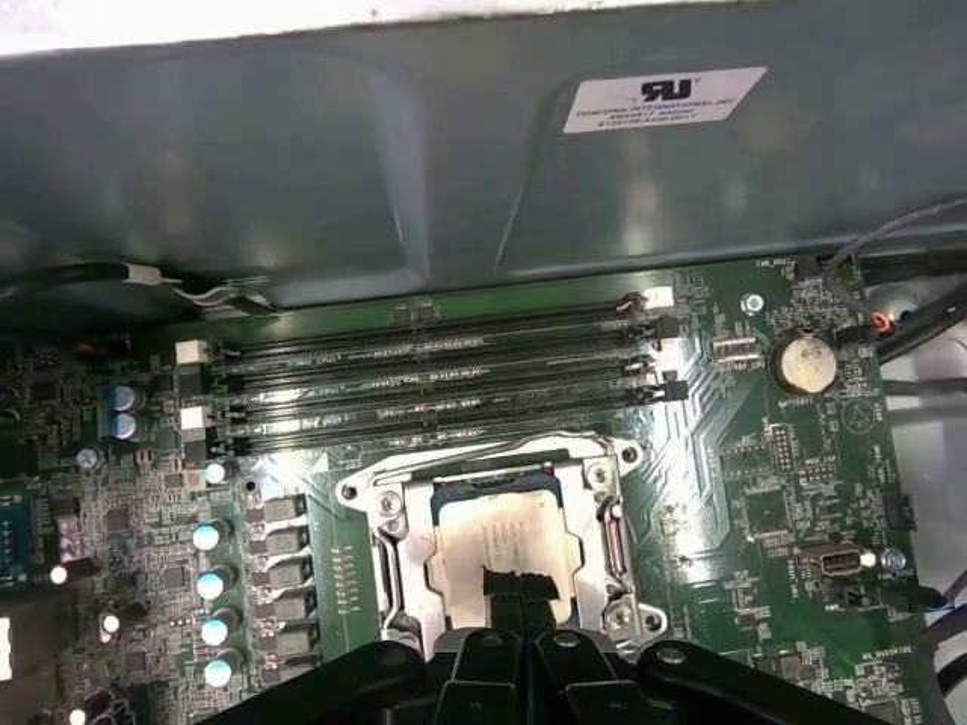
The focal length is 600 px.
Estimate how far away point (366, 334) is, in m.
0.204
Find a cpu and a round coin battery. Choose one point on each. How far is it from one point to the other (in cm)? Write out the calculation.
Cpu: at (499, 546), depth: about 19.3 cm
Round coin battery: at (807, 363), depth: about 20.8 cm
Difference in the image plane: about 12.3 cm
Depth difference = 20.8 - 19.3 = 1.5 cm
Straight-line distance = sqrt(difference in the image plane^2 + depth difference^2) = sqrt(12.3^2 + 1.5^2) = 12.4 cm
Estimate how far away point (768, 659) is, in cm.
20.3
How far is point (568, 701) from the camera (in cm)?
9.0
